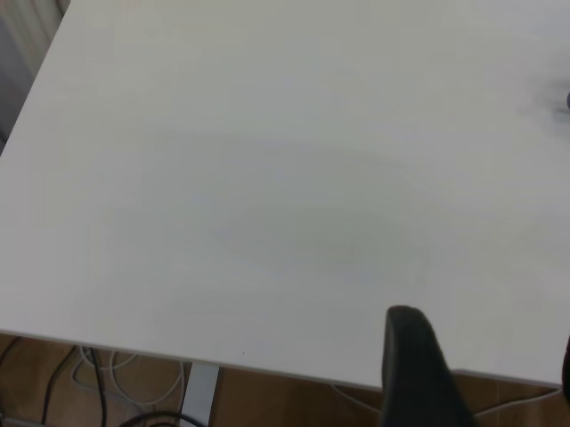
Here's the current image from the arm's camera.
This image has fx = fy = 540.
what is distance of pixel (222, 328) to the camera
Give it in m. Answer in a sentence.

The camera sees pixel (222, 328) at a depth of 0.466 meters.

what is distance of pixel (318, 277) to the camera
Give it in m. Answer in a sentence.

The camera sees pixel (318, 277) at a depth of 0.489 meters.

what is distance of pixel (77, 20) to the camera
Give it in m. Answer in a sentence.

The camera sees pixel (77, 20) at a depth of 0.623 meters.

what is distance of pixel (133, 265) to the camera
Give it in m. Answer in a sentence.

The camera sees pixel (133, 265) at a depth of 0.491 meters.

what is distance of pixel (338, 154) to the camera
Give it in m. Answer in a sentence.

The camera sees pixel (338, 154) at a depth of 0.548 meters.

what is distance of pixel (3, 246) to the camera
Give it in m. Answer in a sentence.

The camera sees pixel (3, 246) at a depth of 0.497 meters.

